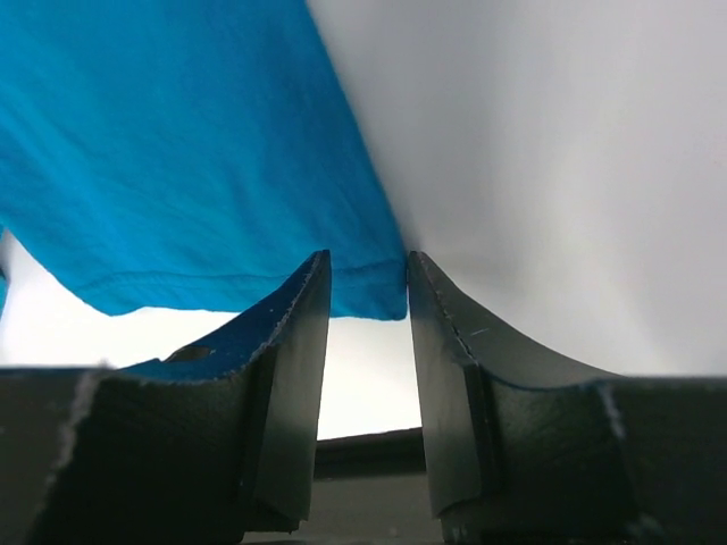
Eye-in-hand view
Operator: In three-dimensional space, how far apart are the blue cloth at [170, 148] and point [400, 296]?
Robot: ~101 mm
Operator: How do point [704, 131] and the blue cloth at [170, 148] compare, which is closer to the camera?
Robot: point [704, 131]
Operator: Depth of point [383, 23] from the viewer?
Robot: ~114 mm
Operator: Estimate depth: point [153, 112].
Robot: ~155 mm
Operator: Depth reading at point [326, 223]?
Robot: ~160 mm
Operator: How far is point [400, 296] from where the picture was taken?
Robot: ~170 mm
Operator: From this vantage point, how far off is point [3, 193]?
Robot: ~190 mm
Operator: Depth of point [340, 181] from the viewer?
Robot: ~149 mm
